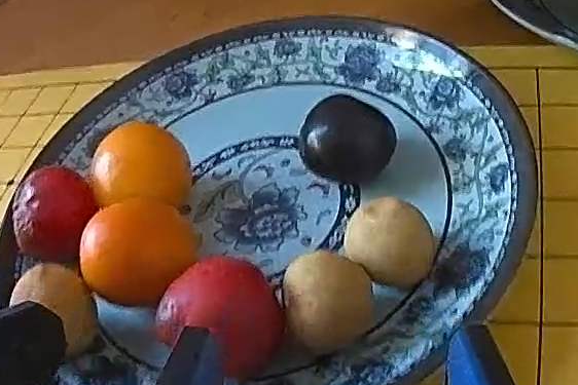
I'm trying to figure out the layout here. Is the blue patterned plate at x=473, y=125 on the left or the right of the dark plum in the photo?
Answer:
Right.
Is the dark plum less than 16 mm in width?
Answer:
Nope.
